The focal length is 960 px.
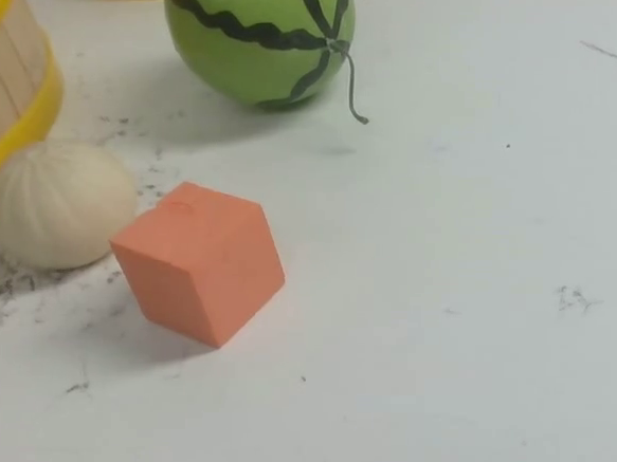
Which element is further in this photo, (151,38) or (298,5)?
(151,38)

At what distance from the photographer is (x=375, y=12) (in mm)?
473

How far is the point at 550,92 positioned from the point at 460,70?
4.6cm

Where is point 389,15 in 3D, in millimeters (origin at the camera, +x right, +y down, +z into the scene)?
(39, -102, 465)

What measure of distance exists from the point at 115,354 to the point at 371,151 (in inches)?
4.95

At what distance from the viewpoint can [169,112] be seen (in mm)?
443

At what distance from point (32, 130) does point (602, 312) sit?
0.877ft

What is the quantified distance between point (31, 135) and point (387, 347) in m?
0.214

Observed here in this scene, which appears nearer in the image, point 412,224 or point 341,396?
point 341,396

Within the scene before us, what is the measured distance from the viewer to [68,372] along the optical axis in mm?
328

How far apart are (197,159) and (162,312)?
0.102 metres

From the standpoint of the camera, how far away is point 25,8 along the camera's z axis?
45.5 cm

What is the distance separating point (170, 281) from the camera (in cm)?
30.8

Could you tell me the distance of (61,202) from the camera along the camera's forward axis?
351mm

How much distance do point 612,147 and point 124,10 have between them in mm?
294

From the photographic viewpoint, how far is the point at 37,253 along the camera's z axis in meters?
0.358

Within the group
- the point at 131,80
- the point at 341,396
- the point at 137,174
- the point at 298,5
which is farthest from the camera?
the point at 131,80

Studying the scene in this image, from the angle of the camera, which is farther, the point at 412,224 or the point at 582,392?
the point at 412,224

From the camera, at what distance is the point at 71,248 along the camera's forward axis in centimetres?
35.8

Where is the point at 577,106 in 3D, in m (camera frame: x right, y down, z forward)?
(0.105, -0.050, 0.371)

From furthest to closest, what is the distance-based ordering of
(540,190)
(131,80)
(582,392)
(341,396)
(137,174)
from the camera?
(131,80) → (137,174) → (540,190) → (341,396) → (582,392)

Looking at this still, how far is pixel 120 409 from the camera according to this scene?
0.308 metres

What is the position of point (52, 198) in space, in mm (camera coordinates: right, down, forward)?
(-86, -11, 351)
